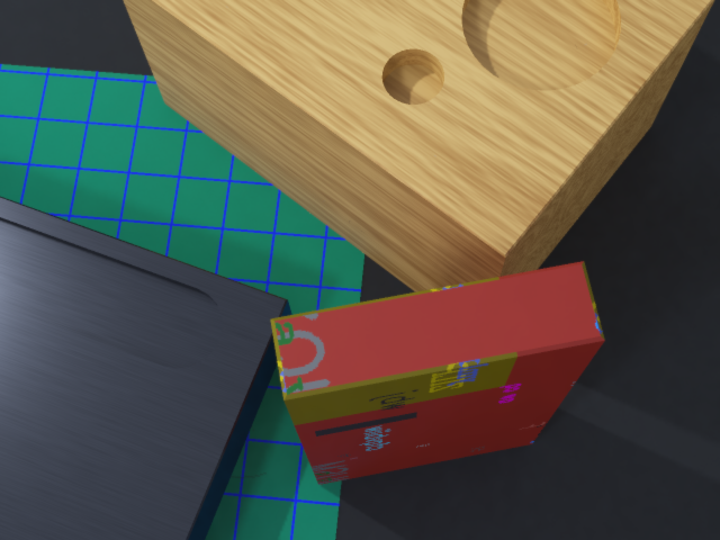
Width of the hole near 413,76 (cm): 1.6cm
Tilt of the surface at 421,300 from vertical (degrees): 89 degrees
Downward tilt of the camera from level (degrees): 71 degrees
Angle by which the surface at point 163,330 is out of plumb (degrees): 90 degrees
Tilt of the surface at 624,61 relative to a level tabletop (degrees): 0 degrees
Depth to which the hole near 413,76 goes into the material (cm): 0.8cm
